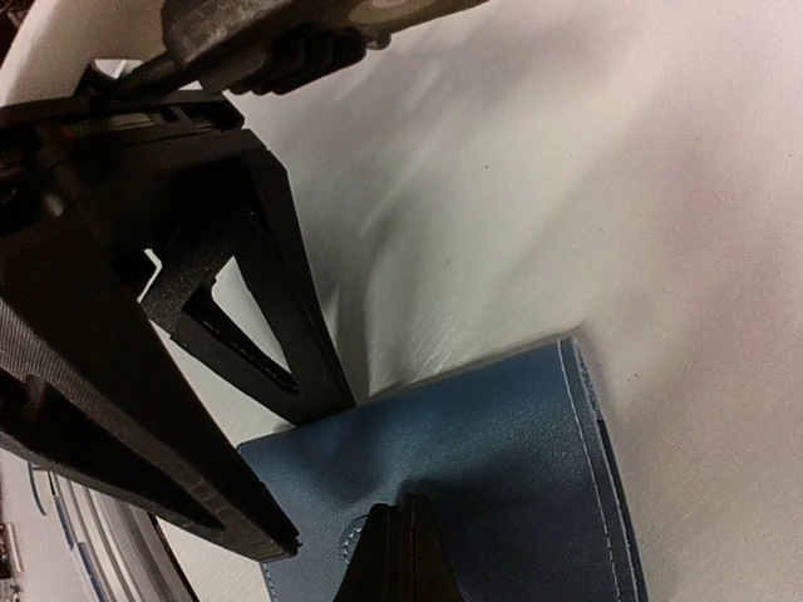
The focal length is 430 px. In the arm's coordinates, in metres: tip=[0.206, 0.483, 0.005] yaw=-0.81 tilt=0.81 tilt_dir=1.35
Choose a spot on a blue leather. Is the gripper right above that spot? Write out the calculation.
Blue leather: at (503, 439)
Going straight down, the gripper lands at: (421, 504)
Offset right in the picture ≈ 0.026 m
Offset up in the picture ≈ 0.020 m
Picture right, in the arm's axes = (cos(yaw), sin(yaw)) = (cos(-0.81), sin(-0.81)) = (0.689, -0.724)
Picture up, in the arm's axes = (-sin(yaw), cos(yaw)) = (0.724, 0.689)
Move = offset right × picture right + offset up × picture up = 0.026 × (0.689, -0.724) + 0.020 × (0.724, 0.689) = (0.032, -0.005) m
Target = tip + move = (0.206, 0.483) + (0.032, -0.005) = (0.238, 0.478) m
Length of the move = √(0.032² + (-0.005)²) = 0.032 m
Lined up (within 0.02 m)? 0.032 ≥ 0.02, so no
